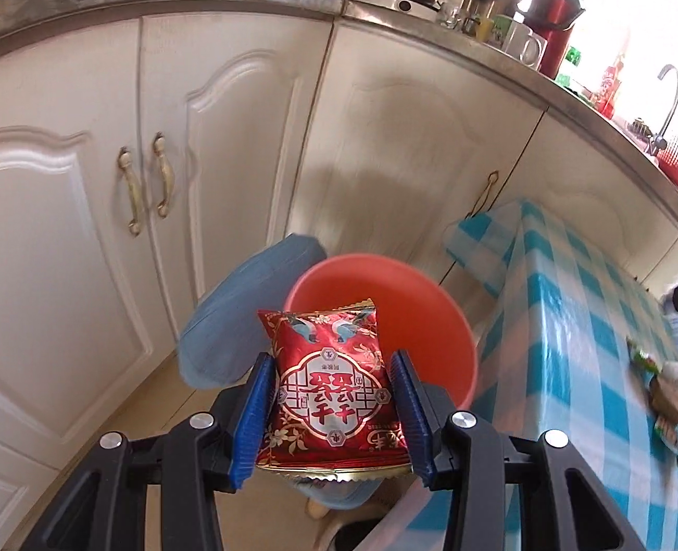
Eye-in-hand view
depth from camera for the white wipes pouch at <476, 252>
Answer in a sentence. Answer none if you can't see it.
none
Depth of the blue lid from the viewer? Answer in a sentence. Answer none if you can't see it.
The blue lid sits 338 millimetres from the camera.
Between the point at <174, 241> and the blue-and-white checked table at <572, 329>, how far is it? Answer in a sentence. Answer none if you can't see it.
The point at <174, 241> lies at a distance from the blue-and-white checked table at <572, 329> of about 563 millimetres.
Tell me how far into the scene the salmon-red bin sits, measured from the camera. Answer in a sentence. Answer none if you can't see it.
Relative to the camera, the salmon-red bin sits at a depth of 386 millimetres.
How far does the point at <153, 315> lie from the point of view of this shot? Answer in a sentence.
The point at <153, 315> is at a depth of 507 millimetres.
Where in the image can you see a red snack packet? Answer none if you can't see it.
<330, 391>
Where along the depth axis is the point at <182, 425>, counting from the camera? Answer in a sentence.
From the viewpoint of this photo, the point at <182, 425> is 70 millimetres away.
